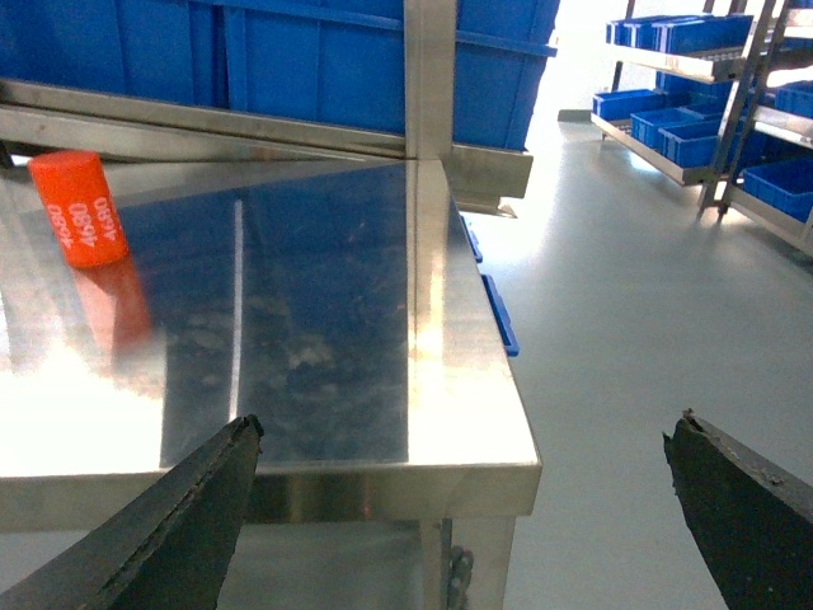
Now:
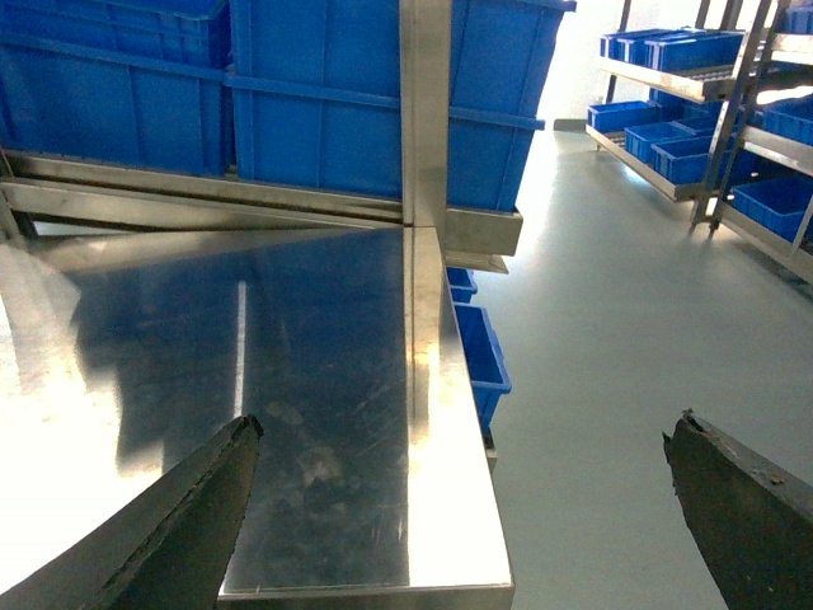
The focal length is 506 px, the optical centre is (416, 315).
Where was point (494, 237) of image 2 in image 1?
[503, 176]
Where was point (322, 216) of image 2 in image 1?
[319, 150]
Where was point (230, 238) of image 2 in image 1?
[222, 170]
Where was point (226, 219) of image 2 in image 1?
[217, 150]
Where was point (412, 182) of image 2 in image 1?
[416, 112]
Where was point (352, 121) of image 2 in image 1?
[352, 46]
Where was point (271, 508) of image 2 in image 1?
[248, 388]
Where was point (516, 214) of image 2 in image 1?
[526, 152]
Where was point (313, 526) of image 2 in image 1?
[297, 405]
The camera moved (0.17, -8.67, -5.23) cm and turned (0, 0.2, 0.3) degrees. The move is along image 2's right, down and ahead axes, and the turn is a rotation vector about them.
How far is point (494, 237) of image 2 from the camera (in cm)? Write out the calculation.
In image 1: (503, 176)
Lens distortion: small
Without the rotation = (503, 176) rotated by (0, -0.2, -0.3) degrees = (500, 176)
Disparity in y = 176 - 237 = -61 px
Pixels from centre = 176 - 315 = -139 px
Depth = (focal length * move down - pixels from centre * move ahead) / disparity = (506 * (-8.67) - (-139) * (-5.23)) / (-61) = (-4387.02 - 726.97) / (-61) = -5113.99 / (-61) = 83.8 cm
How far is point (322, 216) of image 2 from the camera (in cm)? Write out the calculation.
In image 1: (319, 150)
Lens distortion: small
Without the rotation = (319, 150) rotated by (0, -0.2, -0.3) degrees = (316, 150)
Disparity in y = 150 - 216 = -66 px
Pixels from centre = 150 - 315 = -165 px
Depth = (focal length * move down - pixels from centre * move ahead) / disparity = (506 * (-8.67) - (-165) * (-5.23)) / (-66) = (-4387.02 - 862.95) / (-66) = -5249.97 / (-66) = 79.5 cm
